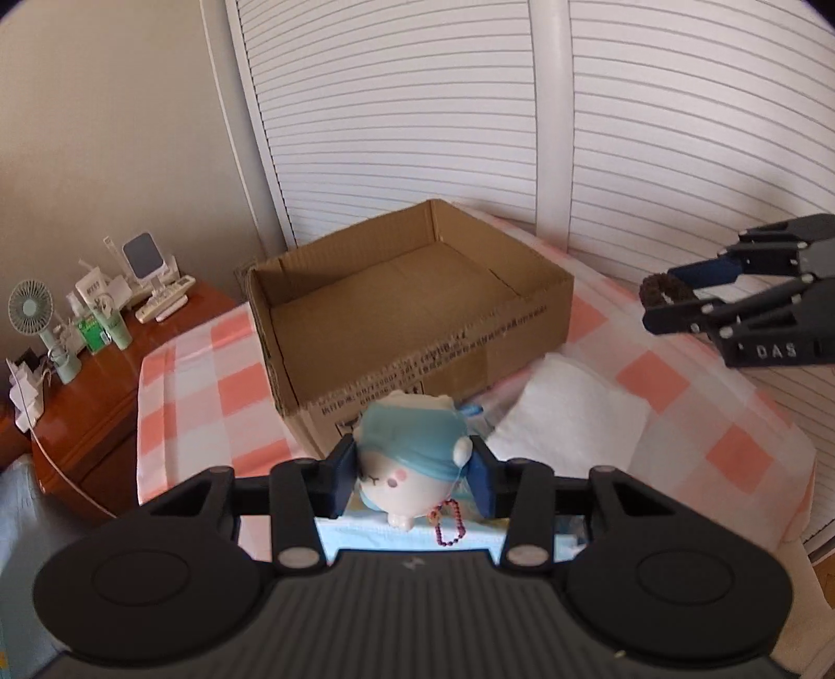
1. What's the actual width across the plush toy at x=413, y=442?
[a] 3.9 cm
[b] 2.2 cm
a
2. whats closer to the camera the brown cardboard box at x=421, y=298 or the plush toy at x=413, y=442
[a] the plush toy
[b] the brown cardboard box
a
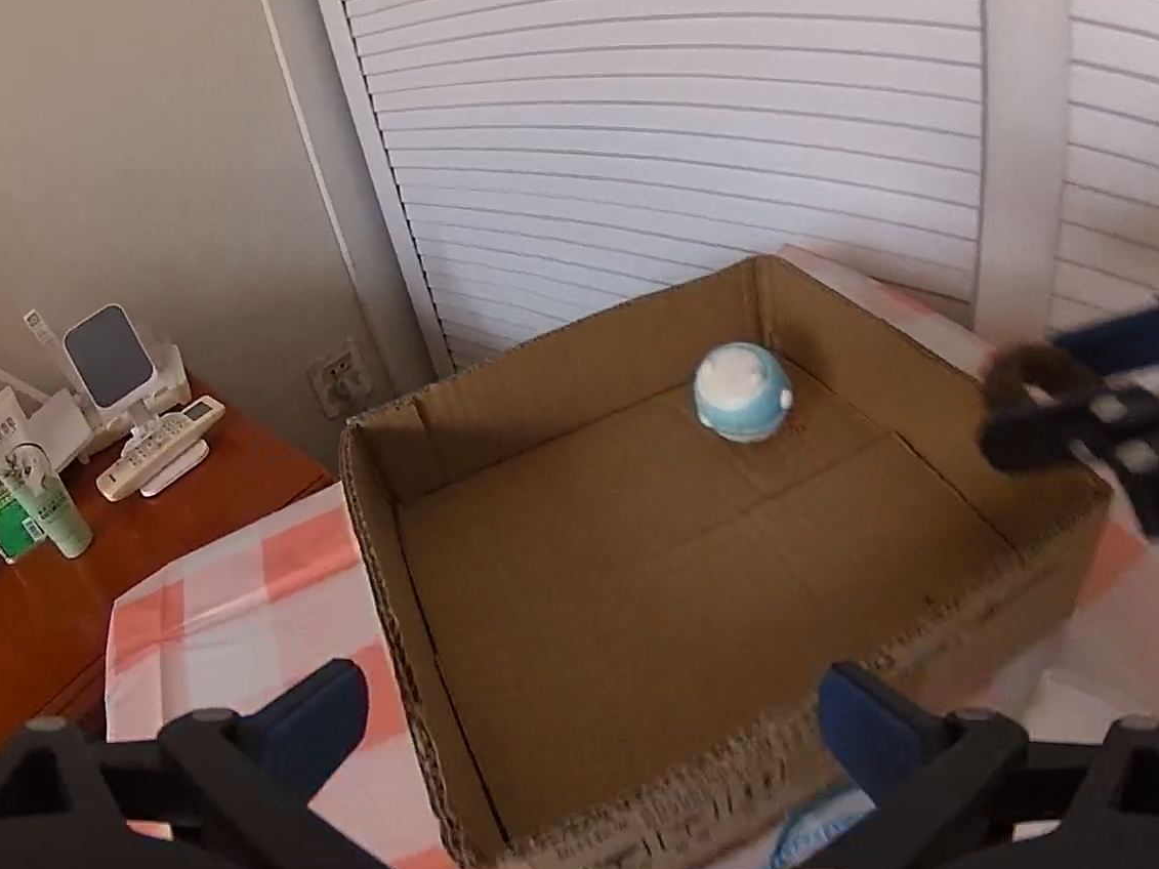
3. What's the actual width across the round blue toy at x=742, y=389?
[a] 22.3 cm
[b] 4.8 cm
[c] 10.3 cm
b
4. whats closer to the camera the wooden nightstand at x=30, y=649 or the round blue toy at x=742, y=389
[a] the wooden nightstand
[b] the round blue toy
b
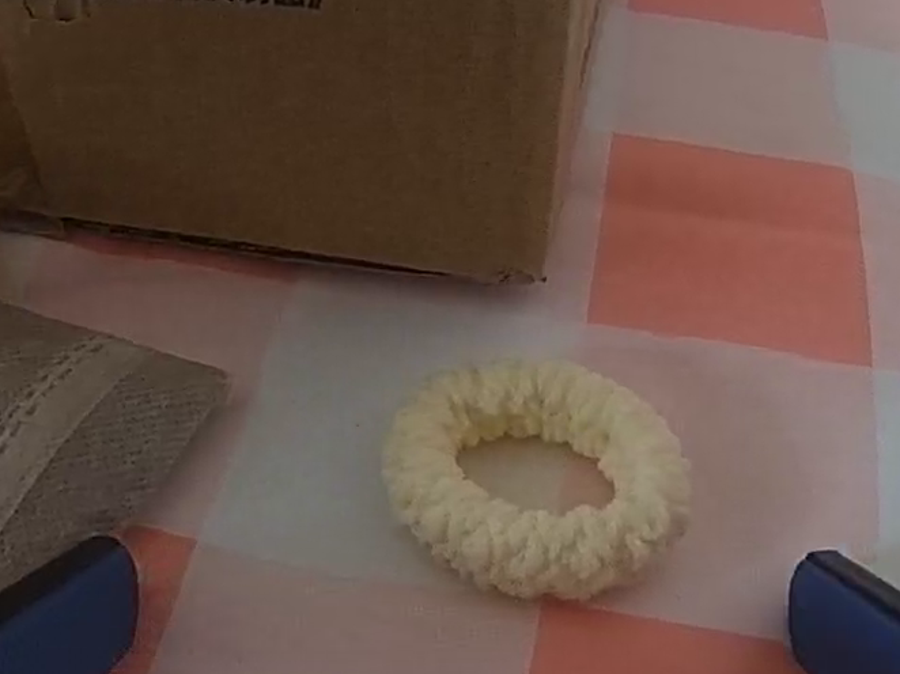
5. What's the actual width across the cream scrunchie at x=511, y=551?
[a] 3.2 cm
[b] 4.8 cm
b
